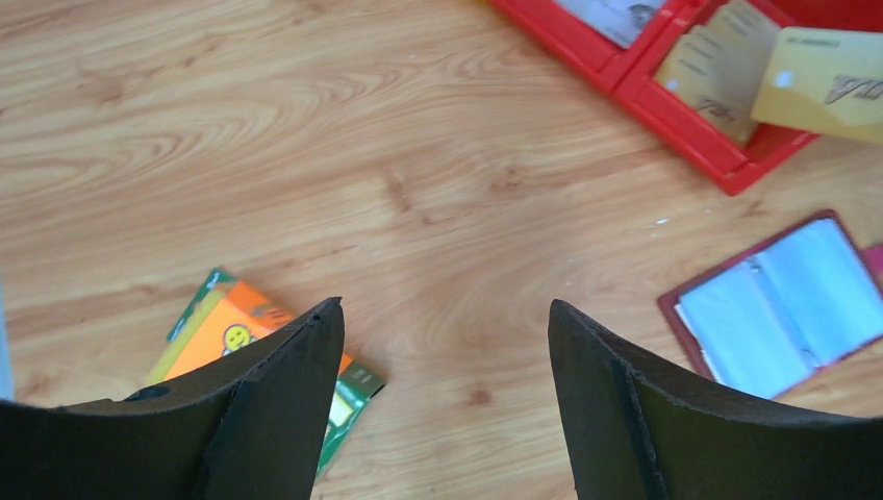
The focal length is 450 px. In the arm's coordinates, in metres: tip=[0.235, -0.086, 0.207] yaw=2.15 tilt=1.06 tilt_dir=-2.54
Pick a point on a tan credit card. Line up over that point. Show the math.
Tan credit card: pixel (820, 96)
Where the gripper would land: (454, 320)
Error right in the image ~ 0.212 m
Error up in the image ~ 0.129 m
Image right, in the arm's axes = (cos(yaw), sin(yaw)) = (cos(2.15), sin(2.15)) = (-0.547, 0.837)
Image up, in the arm's axes = (-sin(yaw), cos(yaw)) = (-0.837, -0.547)
Move = error right * image right + error up * image up = 0.212 * (-0.547, 0.837) + 0.129 * (-0.837, -0.547) = (-0.224, 0.107) m
Target = tip + move = (0.235, -0.086) + (-0.224, 0.107) = (0.011, 0.021) m
Length of the move = sqrt((-0.224)**2 + 0.107**2) = 0.248 m
Lined up already (within 0.02 m)? 0.248 >= 0.02, so no
